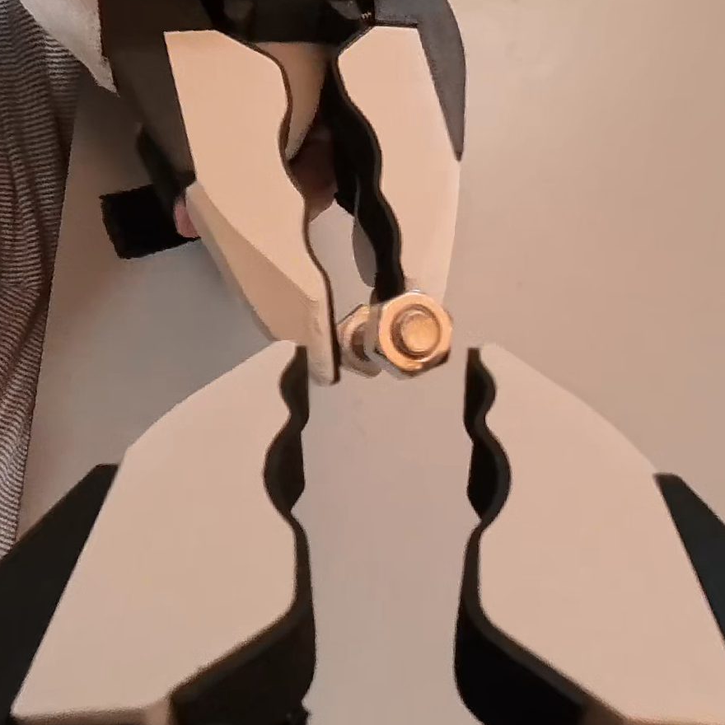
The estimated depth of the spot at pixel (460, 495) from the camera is thirty centimetres.
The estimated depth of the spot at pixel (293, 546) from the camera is eight centimetres.
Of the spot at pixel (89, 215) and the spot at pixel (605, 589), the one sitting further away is the spot at pixel (89, 215).
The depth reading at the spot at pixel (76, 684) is seven centimetres.
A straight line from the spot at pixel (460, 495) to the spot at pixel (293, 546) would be twenty-three centimetres long.
